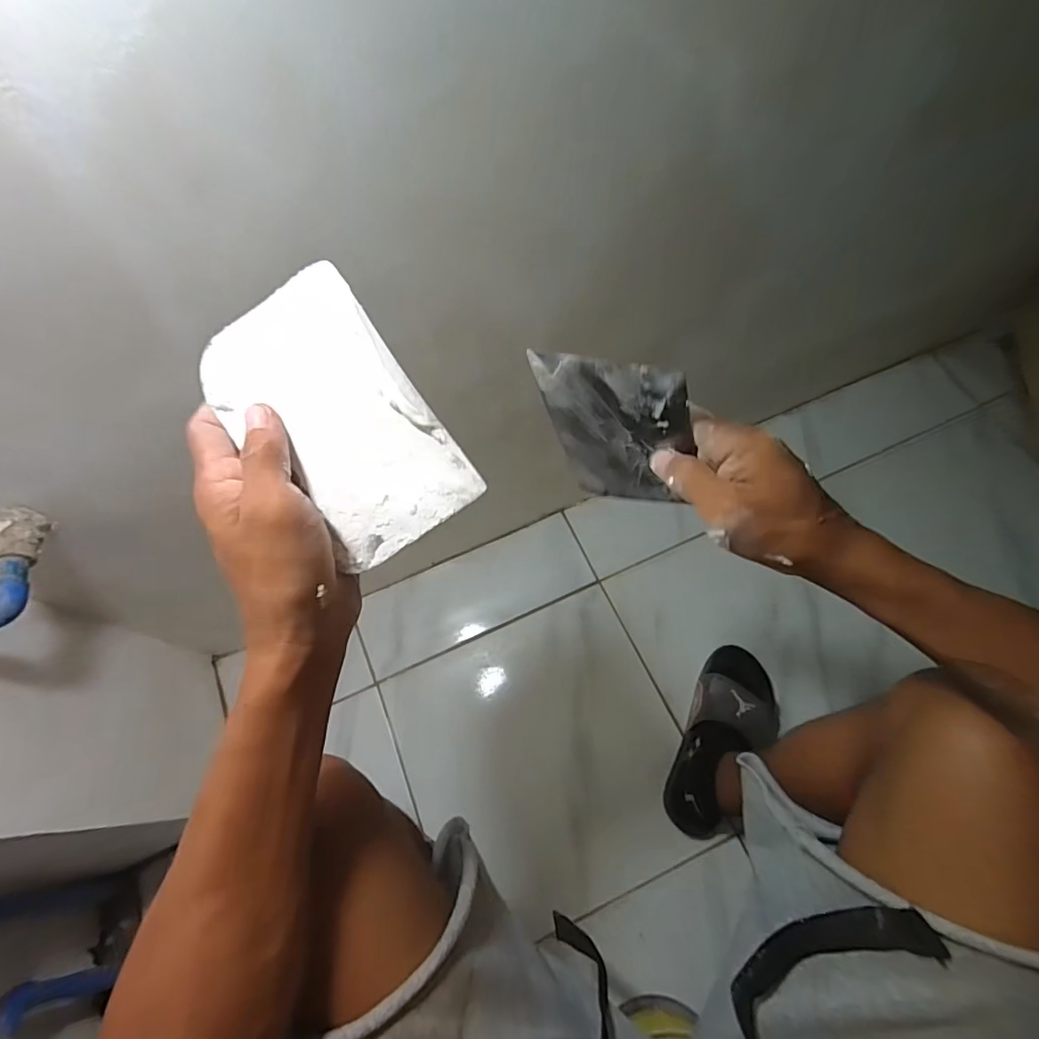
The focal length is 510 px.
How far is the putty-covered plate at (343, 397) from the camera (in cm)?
27.1
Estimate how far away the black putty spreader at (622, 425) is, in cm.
32.7
